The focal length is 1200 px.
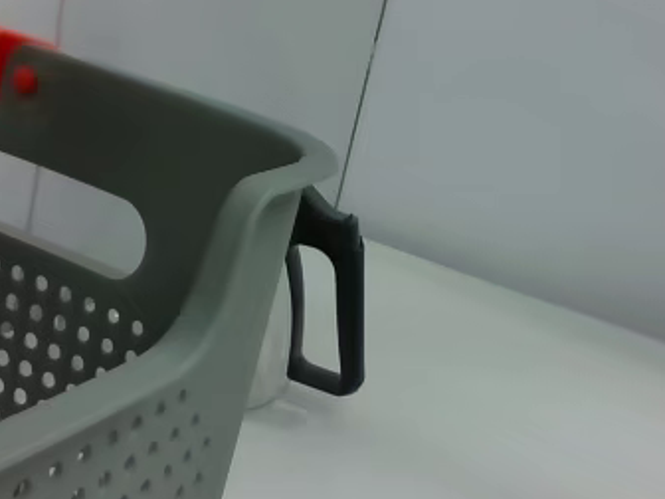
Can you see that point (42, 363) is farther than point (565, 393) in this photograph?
No

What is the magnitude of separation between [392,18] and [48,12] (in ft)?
1.270

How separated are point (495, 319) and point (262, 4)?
26.5cm

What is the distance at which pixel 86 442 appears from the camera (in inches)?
9.57

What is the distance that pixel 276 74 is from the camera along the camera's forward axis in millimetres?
817

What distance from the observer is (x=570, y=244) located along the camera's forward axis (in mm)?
919

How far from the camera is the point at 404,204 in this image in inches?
37.57

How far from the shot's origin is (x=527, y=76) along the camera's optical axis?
0.902 m

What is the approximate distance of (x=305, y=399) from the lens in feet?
2.073

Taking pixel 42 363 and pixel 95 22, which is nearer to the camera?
pixel 42 363

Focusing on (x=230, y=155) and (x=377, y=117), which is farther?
(x=377, y=117)

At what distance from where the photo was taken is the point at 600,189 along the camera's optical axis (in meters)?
0.903

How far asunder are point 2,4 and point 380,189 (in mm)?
447

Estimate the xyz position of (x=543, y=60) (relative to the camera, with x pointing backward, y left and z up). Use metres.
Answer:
(-0.895, -0.155, 0.139)

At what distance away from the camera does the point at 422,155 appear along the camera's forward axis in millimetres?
941

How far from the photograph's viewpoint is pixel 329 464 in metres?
0.569

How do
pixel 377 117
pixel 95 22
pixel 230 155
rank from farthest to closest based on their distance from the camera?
1. pixel 377 117
2. pixel 95 22
3. pixel 230 155

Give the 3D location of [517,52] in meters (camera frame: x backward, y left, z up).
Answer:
(-0.900, -0.137, 0.146)

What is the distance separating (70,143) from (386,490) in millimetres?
254

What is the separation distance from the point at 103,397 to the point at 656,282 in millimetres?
727

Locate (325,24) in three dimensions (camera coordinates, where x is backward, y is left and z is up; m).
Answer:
(-0.854, 0.005, 0.159)

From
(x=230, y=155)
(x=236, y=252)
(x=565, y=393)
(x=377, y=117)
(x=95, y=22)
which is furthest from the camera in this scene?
(x=377, y=117)

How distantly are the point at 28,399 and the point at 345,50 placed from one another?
55.0 centimetres
